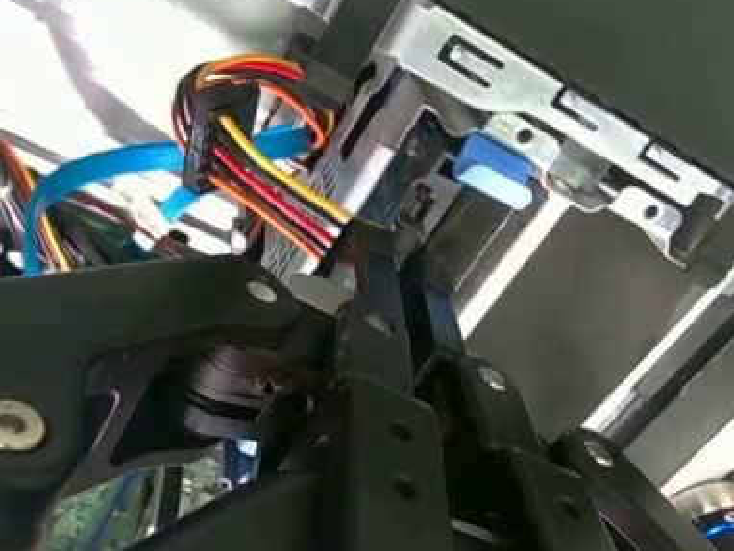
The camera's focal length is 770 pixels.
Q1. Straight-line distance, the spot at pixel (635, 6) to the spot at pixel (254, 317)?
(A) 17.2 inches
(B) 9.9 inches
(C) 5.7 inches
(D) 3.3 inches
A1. D

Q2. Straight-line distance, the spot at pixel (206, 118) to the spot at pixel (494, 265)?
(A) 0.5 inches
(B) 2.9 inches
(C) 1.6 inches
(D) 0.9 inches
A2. B

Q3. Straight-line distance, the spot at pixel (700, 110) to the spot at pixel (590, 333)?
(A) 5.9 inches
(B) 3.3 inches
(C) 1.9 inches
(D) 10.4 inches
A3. B

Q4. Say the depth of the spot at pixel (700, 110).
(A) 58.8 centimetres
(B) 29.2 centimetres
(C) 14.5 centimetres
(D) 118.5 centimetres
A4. C

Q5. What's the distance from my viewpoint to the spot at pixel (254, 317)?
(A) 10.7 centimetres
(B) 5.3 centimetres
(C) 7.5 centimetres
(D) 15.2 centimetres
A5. A

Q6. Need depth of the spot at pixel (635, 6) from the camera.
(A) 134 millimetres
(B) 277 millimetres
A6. A

